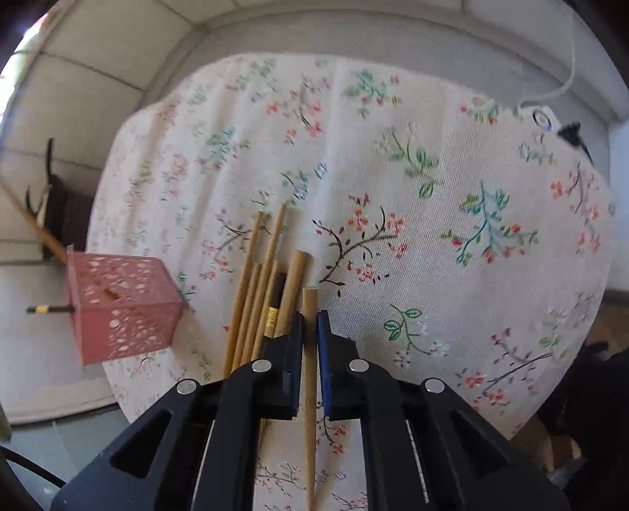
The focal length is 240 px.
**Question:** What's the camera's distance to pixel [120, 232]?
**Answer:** The camera is 0.251 m from pixel [120, 232].

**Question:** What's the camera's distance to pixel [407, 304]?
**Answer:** The camera is 0.120 m from pixel [407, 304].

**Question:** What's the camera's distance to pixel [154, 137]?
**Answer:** The camera is 0.232 m from pixel [154, 137].

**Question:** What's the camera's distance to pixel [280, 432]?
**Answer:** The camera is 0.150 m from pixel [280, 432].

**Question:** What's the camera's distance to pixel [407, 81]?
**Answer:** The camera is 0.116 m from pixel [407, 81].

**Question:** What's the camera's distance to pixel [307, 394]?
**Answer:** The camera is 0.125 m from pixel [307, 394].

